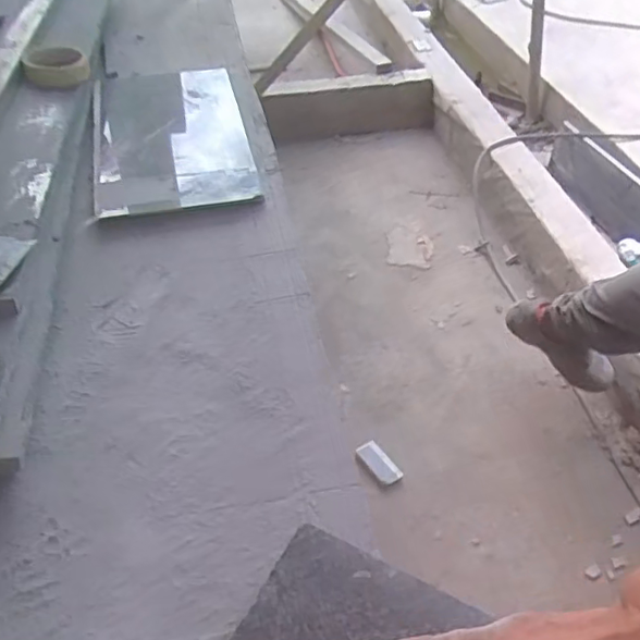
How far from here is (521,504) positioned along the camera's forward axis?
4.558ft

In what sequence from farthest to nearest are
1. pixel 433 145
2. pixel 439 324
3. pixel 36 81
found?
1. pixel 433 145
2. pixel 439 324
3. pixel 36 81

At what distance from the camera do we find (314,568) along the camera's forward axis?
1.448 ft

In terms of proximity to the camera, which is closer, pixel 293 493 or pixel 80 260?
pixel 293 493

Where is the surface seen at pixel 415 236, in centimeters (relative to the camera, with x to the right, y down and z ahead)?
(31.0, -27.1, 213.4)

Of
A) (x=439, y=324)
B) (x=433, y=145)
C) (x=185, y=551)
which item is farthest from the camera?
(x=433, y=145)

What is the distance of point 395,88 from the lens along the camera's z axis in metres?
2.710

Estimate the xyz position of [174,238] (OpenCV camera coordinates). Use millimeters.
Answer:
(-174, -97, 786)

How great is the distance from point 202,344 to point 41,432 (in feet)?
0.549

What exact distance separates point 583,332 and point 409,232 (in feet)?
3.196

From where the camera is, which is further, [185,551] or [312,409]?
[312,409]

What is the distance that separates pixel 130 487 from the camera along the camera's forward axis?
539 mm

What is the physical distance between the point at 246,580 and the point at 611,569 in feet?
3.406

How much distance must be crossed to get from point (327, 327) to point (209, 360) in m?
1.165

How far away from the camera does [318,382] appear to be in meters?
0.610

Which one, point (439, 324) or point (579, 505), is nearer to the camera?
point (579, 505)

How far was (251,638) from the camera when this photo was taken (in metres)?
0.408

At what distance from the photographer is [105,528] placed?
0.511m

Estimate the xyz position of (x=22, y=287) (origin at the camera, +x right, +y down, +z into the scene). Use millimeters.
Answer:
(-285, -31, 628)

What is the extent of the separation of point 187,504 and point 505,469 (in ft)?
3.551

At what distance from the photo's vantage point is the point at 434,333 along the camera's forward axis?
1.784 meters

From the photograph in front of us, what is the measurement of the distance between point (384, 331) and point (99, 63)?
98.1 cm

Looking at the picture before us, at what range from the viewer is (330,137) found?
2505 millimetres
